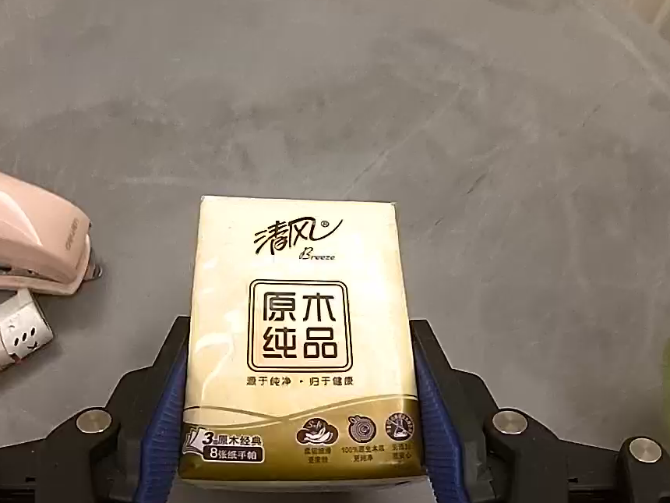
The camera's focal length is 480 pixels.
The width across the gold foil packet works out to 5.0 cm.
